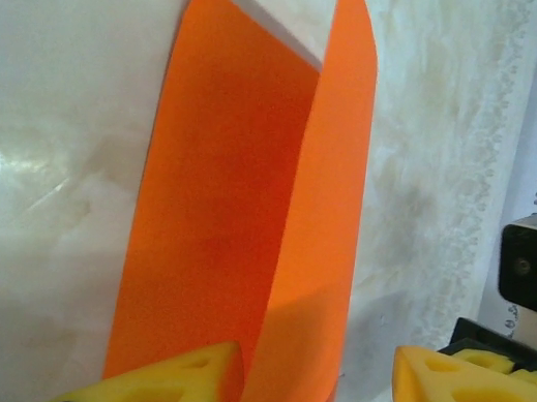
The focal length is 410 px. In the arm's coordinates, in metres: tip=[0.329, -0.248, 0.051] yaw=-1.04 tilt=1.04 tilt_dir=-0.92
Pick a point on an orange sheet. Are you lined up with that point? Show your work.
Orange sheet: at (242, 243)
Going straight down, the gripper lands at: (216, 322)
Error right in the picture ≈ 0.012 m
Error up in the picture ≈ 0.018 m
Picture right, in the arm's axes = (cos(yaw), sin(yaw)) = (cos(-1.04), sin(-1.04)) = (0.506, -0.862)
Picture up, in the arm's axes = (-sin(yaw), cos(yaw)) = (0.862, 0.506)
Move = error right · picture right + error up · picture up = 0.012 · (0.506, -0.862) + 0.018 · (0.862, 0.506) = (0.022, -0.001) m
New position = tip + move = (0.329, -0.248) + (0.022, -0.001) = (0.351, -0.249) m
Distance to move = √(0.022² + (-0.001)²) = 0.022 m
Lined up (within 0.02 m)? 0.022 ≥ 0.02, so no
